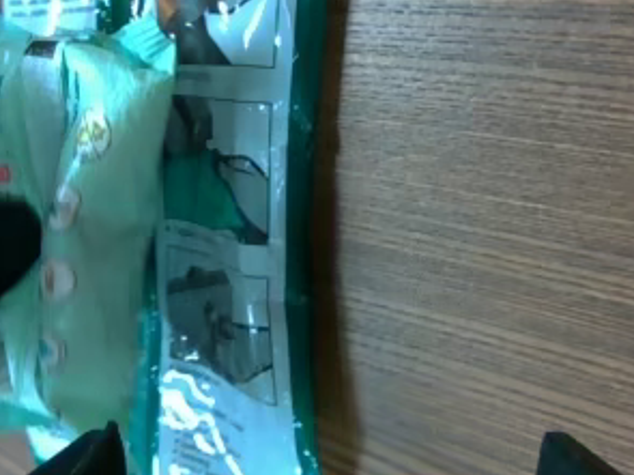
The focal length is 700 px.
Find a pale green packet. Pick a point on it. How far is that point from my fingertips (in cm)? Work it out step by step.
Where the fingertips would meet: pixel (326, 465), depth ≈ 9.5 cm
Pale green packet: pixel (56, 104), depth ≈ 19.4 cm
Ahead = object depth - fingertip depth = 19.4 - 9.5 = 9.9 cm
Right of the fingertips ≈ -7.6 cm
Down from the fingertips ≈ -6.4 cm
Distance = √(ahead² + right² + down²) = √(9.9² + (-7.6)² + (-6.4)²) = 14.0 cm
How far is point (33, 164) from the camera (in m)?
0.198
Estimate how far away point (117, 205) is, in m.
0.196
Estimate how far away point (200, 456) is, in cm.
22.8
